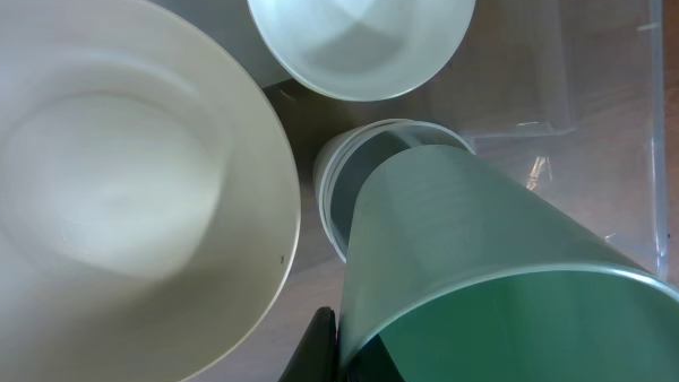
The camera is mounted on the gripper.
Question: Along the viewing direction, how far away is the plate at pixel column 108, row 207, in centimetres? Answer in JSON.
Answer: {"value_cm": 22}

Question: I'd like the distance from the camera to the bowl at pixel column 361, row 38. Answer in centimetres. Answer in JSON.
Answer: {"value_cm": 24}

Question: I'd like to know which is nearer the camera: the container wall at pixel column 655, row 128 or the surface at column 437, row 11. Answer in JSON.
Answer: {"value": "surface at column 437, row 11"}

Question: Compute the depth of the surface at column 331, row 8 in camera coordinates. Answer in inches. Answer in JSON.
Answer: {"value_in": 9}

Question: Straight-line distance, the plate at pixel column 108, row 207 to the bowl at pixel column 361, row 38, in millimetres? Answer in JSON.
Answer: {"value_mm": 186}

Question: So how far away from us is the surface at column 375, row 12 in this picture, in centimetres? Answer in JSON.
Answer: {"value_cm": 23}

